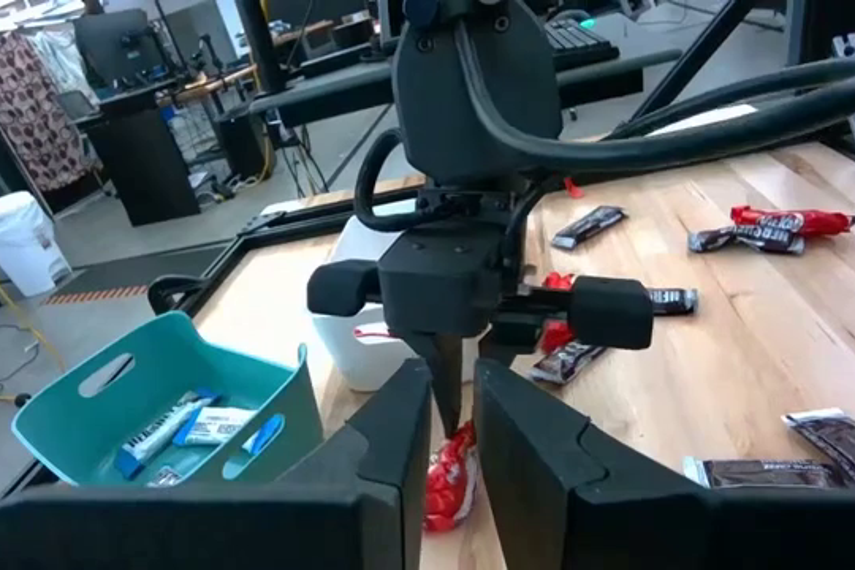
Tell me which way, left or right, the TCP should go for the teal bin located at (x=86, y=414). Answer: left
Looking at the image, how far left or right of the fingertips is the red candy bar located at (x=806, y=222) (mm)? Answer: right 312
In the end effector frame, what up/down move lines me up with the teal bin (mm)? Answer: down 173
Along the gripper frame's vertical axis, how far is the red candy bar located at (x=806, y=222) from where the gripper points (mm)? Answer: down 33
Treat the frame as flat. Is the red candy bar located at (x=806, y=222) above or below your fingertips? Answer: above
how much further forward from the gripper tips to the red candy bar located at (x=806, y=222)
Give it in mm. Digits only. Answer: 307
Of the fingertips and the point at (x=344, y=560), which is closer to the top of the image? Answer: the fingertips
